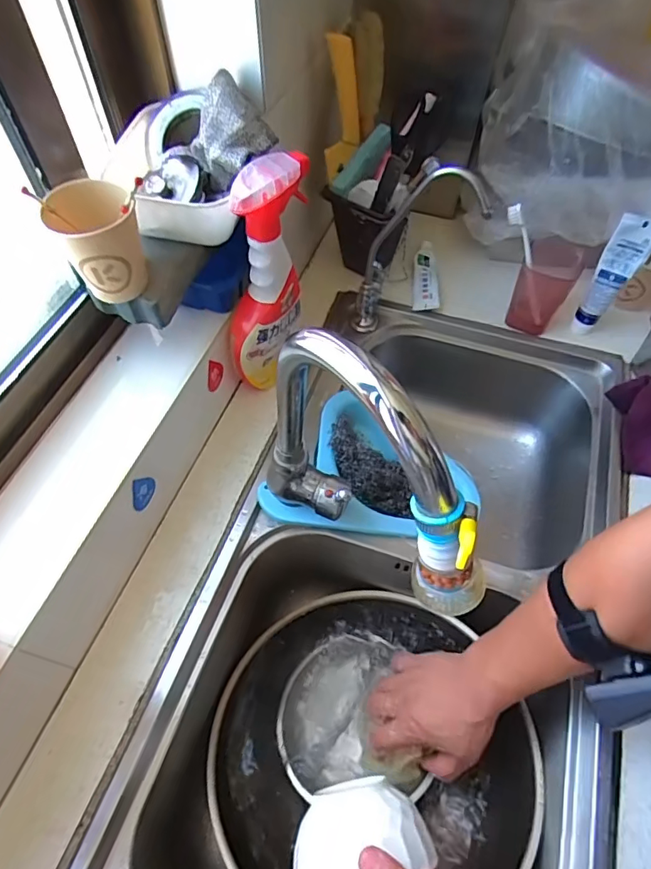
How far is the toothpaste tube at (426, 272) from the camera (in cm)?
76.8
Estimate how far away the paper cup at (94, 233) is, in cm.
43.5
